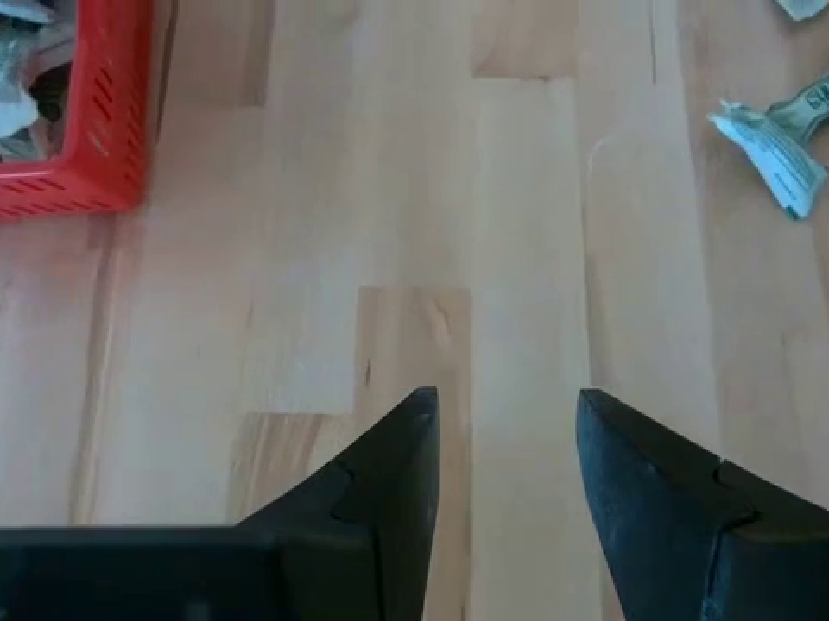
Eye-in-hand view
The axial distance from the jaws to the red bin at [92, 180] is 9.2cm.
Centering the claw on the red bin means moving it 13.3cm left and 3.5cm up.
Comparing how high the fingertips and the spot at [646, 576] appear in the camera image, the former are higher.
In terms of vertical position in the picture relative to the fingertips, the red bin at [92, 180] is further up.
